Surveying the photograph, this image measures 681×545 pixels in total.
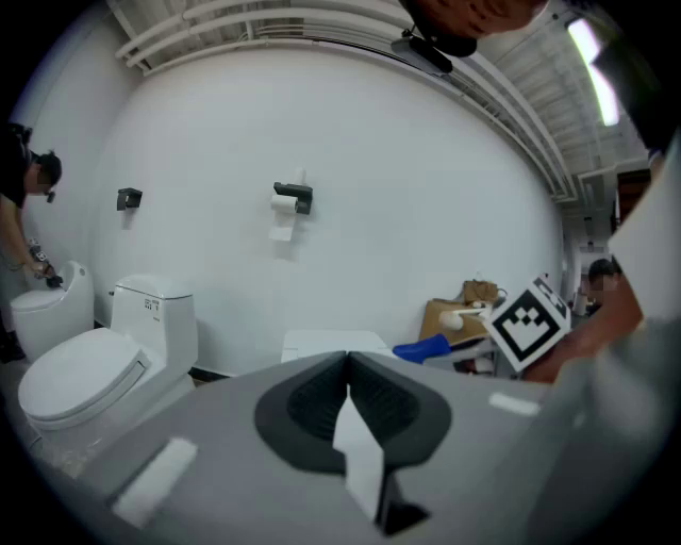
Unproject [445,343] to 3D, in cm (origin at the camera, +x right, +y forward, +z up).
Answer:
(15.9, 21.5, -11.3)

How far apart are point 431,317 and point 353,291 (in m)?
0.47

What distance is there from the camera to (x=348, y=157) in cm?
76.6

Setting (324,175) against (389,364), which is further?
(324,175)

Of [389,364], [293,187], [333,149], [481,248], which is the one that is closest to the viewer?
[389,364]

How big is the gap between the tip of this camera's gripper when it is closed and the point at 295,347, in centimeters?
49.0

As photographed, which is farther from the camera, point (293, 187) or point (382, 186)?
point (382, 186)

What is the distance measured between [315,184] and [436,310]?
924 millimetres

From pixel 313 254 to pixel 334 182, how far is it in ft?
1.29

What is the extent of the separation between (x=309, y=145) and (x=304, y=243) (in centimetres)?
54.4

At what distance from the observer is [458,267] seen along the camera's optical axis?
957 mm

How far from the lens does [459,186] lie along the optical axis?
92.1 cm

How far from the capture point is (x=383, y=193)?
816 mm

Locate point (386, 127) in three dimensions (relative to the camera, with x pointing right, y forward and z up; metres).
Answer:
(0.270, 0.792, 0.910)

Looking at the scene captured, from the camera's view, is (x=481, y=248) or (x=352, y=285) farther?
(x=481, y=248)

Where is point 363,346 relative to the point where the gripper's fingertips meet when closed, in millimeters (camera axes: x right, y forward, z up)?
(68, 483, -243)

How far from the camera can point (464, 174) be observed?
3.041 feet

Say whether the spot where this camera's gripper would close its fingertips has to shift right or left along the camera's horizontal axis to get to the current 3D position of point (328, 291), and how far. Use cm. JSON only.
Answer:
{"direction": "left", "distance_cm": 8.6}

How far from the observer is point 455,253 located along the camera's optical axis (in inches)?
37.23

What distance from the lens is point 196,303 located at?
0.66m

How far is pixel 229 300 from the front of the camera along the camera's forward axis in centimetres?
69.9

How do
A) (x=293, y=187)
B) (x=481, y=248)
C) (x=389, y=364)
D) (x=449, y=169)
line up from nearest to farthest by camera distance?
(x=389, y=364) < (x=293, y=187) < (x=449, y=169) < (x=481, y=248)

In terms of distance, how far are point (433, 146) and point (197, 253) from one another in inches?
62.85

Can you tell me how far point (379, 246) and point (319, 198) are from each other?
39.4 cm

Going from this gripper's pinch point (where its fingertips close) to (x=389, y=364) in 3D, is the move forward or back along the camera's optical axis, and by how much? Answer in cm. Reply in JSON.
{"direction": "back", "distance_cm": 2.4}

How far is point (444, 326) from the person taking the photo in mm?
617

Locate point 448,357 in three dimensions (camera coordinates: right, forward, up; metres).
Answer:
(0.141, 0.179, -0.116)
